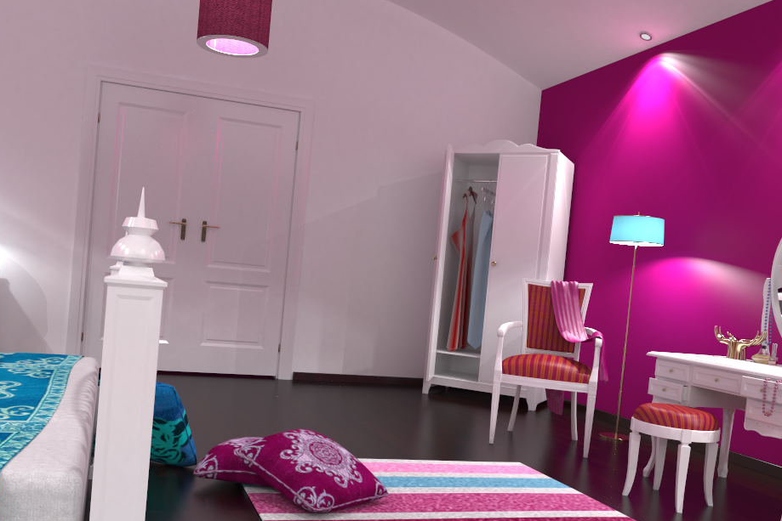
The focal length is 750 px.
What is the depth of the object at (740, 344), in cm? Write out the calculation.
Opposite edges: (714, 331), (766, 337)
Real span ≈ 24.7 cm
Span in the image = √((766 − 714)² + (337 − 331)²) = 52 px
Depth = focal length × real span / span in the image = 750 × 24.7 / 52 = 356.2 cm
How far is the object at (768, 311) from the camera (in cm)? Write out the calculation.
Opposite edges: (769, 277), (766, 345)
Real span ≈ 31.8 cm
Span in the image = √((769 − 766)² + (345 − 277)²) = 68 px
Depth = focal length × real span / span in the image = 750 × 31.8 / 68 = 350.7 cm
